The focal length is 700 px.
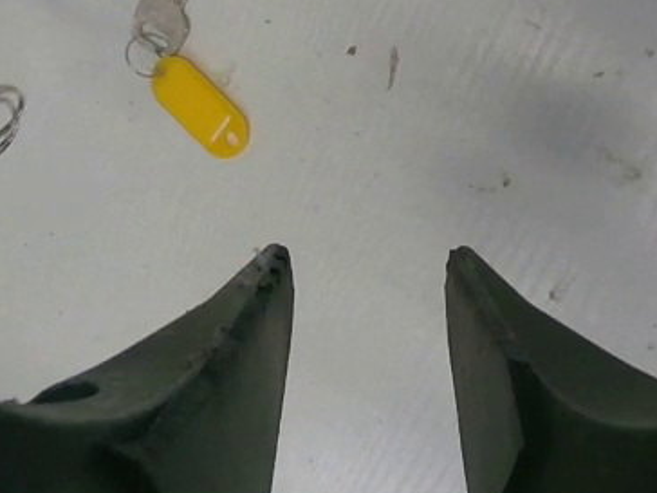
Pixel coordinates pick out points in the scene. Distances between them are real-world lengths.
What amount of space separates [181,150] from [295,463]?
138 millimetres

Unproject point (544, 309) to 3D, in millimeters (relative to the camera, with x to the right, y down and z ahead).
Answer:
(76, 22, 247)

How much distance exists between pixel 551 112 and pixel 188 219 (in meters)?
0.15

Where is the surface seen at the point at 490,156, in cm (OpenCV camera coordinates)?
(5.6, -3.1, 24.0)

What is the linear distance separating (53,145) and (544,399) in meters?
0.28

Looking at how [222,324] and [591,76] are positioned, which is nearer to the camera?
[222,324]

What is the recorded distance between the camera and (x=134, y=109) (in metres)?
0.29

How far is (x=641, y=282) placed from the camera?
0.759ft

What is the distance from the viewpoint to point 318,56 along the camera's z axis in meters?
0.25

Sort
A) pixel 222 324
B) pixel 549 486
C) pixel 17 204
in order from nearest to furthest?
pixel 549 486 → pixel 222 324 → pixel 17 204

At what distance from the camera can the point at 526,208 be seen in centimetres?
24.0

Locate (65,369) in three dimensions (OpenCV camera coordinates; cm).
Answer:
(-12.1, 5.6, 33.9)

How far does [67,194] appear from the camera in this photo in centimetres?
31.4

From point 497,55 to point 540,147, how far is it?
3.5 centimetres

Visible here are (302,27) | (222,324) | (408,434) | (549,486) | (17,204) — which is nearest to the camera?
(549,486)

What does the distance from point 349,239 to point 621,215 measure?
9.8cm

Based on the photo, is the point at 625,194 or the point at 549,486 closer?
the point at 549,486

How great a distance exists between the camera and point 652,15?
0.21 metres

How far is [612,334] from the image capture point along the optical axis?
24.0 cm

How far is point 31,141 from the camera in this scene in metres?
0.31

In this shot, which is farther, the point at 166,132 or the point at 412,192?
the point at 166,132

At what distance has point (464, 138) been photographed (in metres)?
0.24

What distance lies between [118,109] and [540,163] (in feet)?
0.56
